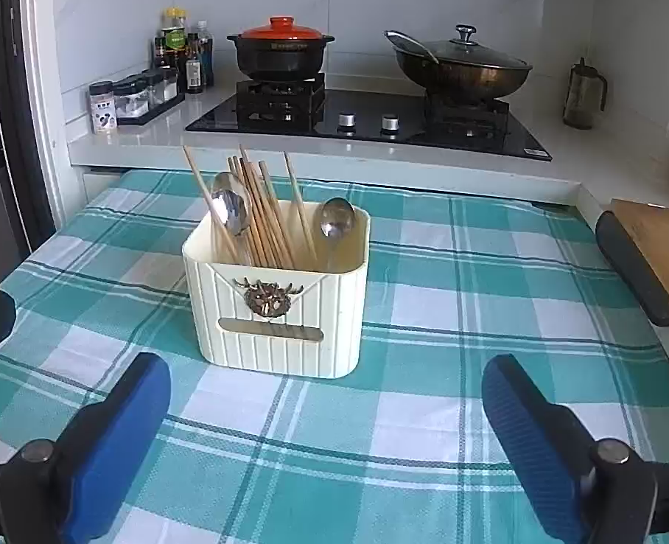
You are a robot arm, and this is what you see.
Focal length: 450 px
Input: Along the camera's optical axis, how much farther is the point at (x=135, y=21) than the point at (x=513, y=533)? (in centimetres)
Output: 66.3
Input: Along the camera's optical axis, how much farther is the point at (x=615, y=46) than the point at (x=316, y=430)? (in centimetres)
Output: 51.0
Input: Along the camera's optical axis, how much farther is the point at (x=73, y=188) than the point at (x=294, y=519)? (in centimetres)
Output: 54.1
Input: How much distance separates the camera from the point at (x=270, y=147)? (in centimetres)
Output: 77.7
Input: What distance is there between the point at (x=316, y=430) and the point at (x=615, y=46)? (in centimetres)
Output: 113.3
